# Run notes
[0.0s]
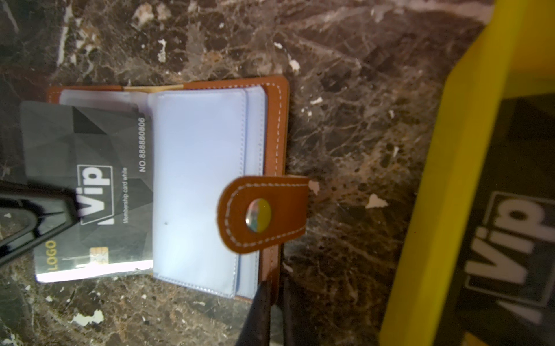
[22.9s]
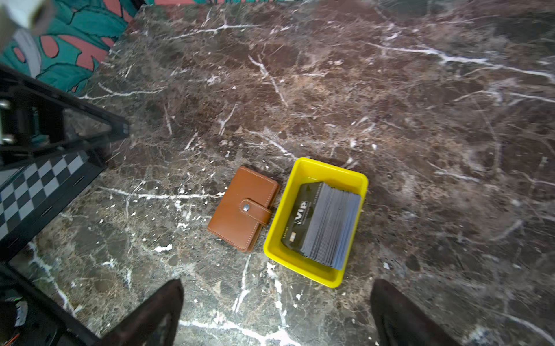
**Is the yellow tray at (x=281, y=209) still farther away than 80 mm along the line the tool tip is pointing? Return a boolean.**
True

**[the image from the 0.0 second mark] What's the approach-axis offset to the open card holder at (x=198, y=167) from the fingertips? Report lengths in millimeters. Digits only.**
31

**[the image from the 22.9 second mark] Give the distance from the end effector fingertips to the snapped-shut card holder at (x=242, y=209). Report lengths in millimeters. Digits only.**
196

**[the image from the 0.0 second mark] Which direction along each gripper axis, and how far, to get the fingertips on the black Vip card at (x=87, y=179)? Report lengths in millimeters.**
97 to the left, 42 up, 30 forward

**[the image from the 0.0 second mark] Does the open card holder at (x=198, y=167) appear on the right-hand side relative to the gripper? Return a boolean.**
False

